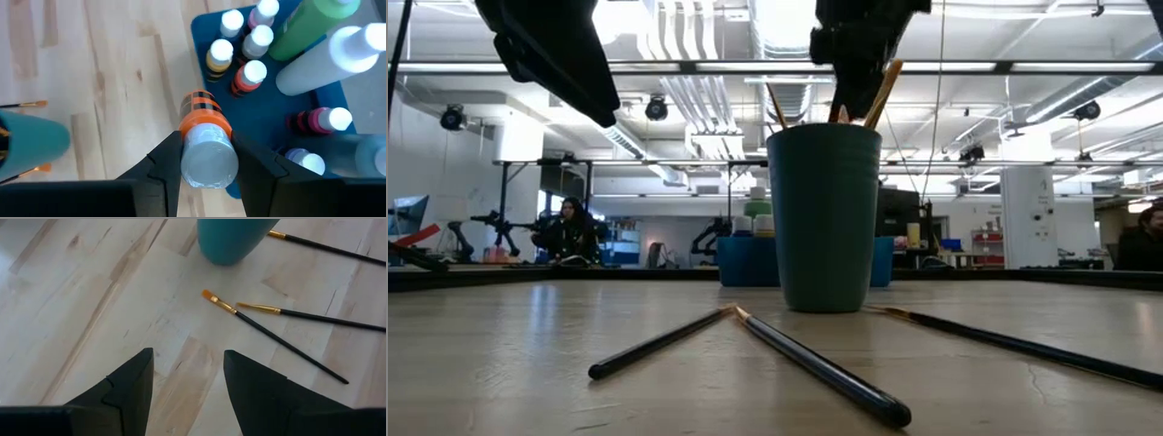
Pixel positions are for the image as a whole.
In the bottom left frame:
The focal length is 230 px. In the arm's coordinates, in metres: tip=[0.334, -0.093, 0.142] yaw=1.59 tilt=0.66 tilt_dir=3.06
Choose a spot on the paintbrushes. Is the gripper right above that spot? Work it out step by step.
Paintbrushes: at (274, 333)
Going straight down, the gripper lands at: (168, 376)
Error right in the image ≈ 0.112 m
Error up in the image ≈ 0.044 m
Image right, in the arm's axes = (cos(yaw), sin(yaw)) = (cos(1.59), sin(1.59)) = (-0.019, 1.000)
Image up, in the arm's axes = (-sin(yaw), cos(yaw)) = (-1.000, -0.019)
Move = error right × image right + error up × image up = 0.112 × (-0.019, 1.000) + 0.044 × (-1.000, -0.019) = (-0.046, 0.111) m
Goal = tip + move = (0.334, -0.093) + (-0.046, 0.111) = (0.288, 0.018) m
Distance to move = √((-0.046)² + 0.111²) = 0.120 m
Lined up (within 0.02 m)? 0.120 ≥ 0.02, so no
